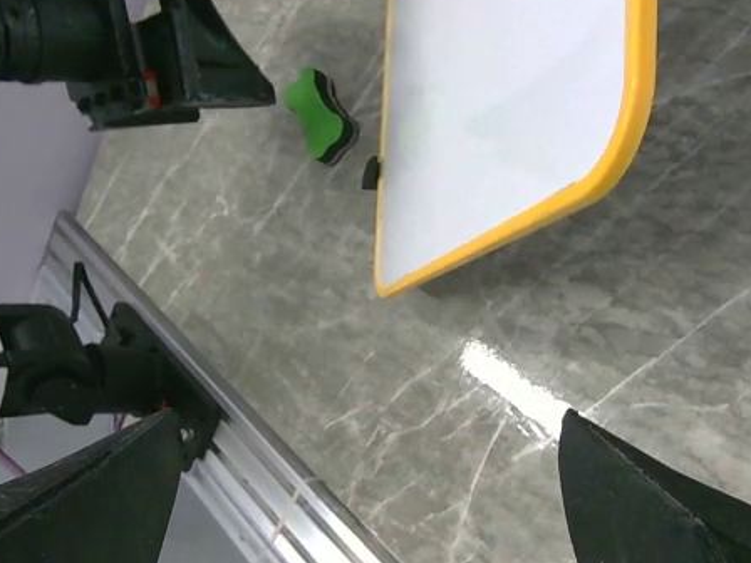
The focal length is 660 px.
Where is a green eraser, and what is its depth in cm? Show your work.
Pixel: (331, 131)
Opposite edges: (301, 127), (340, 104)
Apparent size = √((340 − 301)² + (127 − 104)²) = 45 px
Physical size ≈ 3.3 cm
Distance = focal length × physical size ÷ apparent size = 660 × 3.3 ÷ 45 = 48.4 cm
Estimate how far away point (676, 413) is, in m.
0.33
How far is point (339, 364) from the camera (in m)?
0.48
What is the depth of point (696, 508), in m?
0.09
